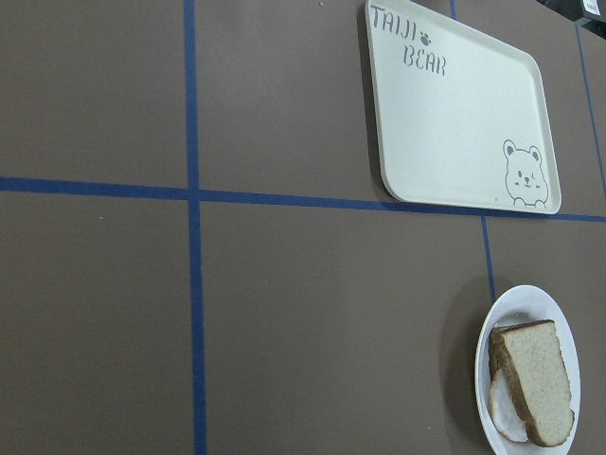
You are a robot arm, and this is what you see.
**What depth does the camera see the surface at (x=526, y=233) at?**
642 millimetres.

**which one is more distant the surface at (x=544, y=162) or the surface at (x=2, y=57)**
The surface at (x=544, y=162).

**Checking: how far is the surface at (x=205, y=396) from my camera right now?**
350 millimetres.

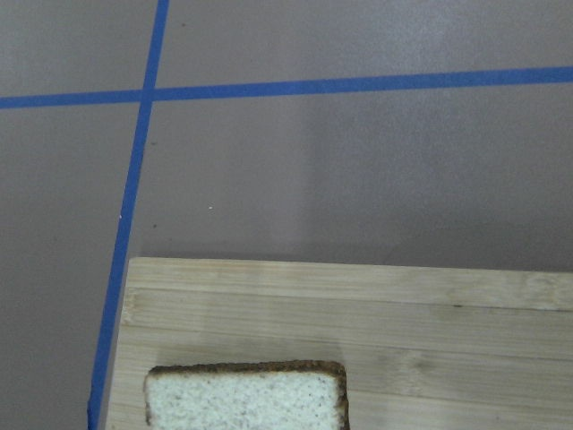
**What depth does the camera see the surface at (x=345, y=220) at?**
255 millimetres.

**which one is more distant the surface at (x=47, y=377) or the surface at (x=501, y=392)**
The surface at (x=47, y=377).

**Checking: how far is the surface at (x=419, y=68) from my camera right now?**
266 millimetres.

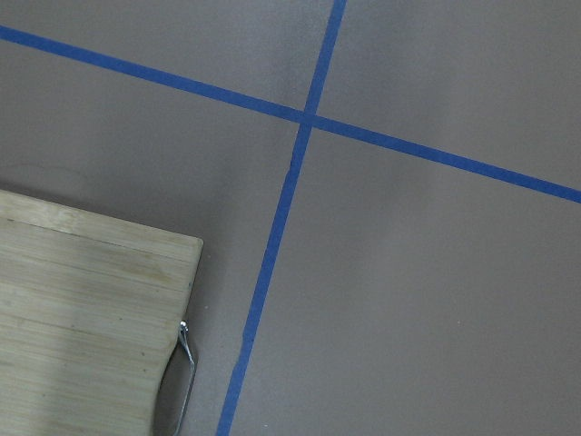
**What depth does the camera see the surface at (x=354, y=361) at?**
345 millimetres.

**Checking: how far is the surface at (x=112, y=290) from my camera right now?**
314 millimetres.

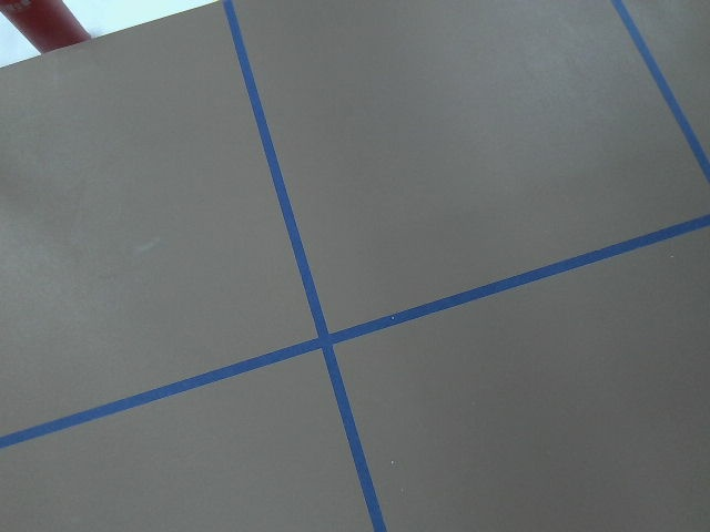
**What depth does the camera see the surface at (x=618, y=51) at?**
532 millimetres.

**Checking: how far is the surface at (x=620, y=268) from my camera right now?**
477 millimetres.

